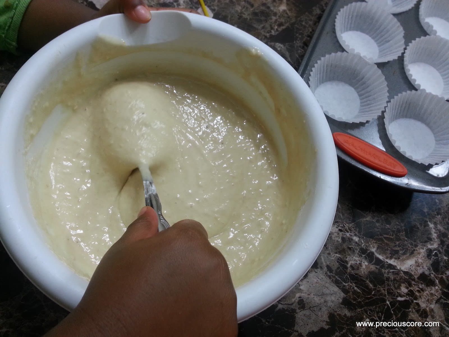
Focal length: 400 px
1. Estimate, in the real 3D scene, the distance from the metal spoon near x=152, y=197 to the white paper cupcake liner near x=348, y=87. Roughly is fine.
0.23 metres
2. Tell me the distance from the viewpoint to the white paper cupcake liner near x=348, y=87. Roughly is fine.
0.40 metres
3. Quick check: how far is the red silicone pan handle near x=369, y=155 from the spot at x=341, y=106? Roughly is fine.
0.07 metres
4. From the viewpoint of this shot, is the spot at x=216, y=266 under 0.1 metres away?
no
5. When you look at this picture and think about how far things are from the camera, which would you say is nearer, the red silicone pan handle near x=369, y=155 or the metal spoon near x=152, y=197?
the metal spoon
